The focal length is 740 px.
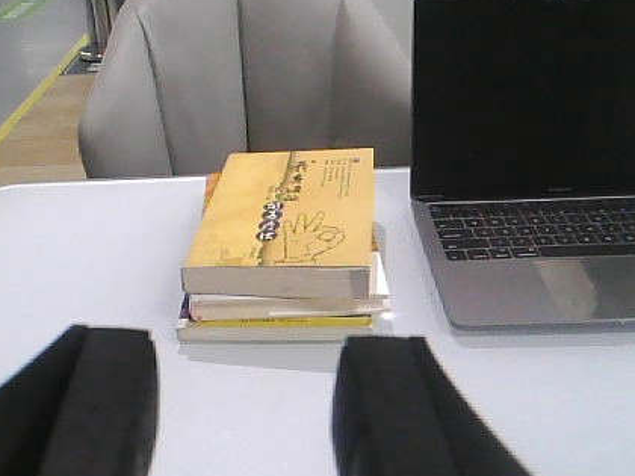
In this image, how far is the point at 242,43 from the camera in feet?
3.513

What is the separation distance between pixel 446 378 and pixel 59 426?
5.1cm

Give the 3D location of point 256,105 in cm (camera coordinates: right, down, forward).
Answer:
(-9.1, -19.9, 109.8)

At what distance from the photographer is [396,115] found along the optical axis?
101.5 cm

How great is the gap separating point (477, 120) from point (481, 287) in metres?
0.192

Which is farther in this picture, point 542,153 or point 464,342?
point 542,153

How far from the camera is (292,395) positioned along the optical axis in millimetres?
539

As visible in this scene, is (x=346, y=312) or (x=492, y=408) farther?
(x=346, y=312)

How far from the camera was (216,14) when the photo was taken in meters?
1.056

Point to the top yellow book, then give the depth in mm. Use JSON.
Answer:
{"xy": [281, 222], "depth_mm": 621}

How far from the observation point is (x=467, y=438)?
0.091 meters

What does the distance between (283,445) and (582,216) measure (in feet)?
1.288

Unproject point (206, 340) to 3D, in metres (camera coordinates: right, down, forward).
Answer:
(-0.089, 0.082, 0.590)

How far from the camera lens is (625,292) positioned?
626mm

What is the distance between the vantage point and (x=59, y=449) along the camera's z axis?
8.4cm

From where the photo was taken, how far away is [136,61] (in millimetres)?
1019

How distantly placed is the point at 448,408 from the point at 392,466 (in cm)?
1.5

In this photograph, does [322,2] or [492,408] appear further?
[322,2]
